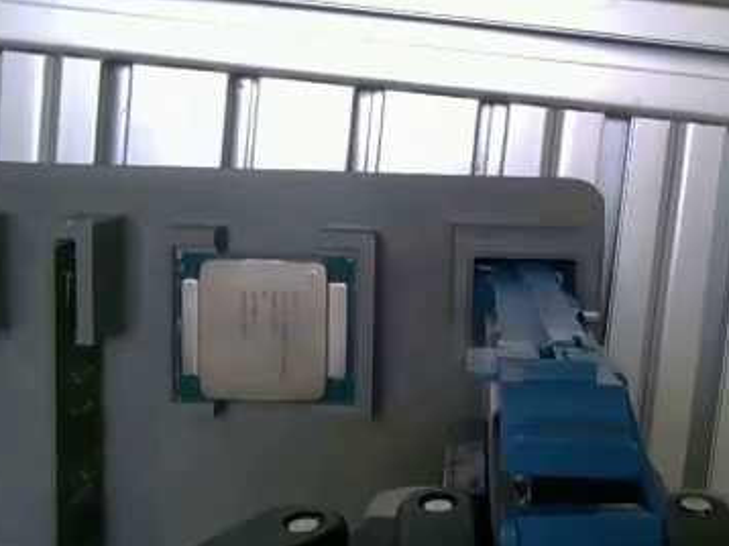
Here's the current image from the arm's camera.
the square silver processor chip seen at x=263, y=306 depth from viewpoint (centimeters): 24
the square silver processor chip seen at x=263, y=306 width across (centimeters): 4
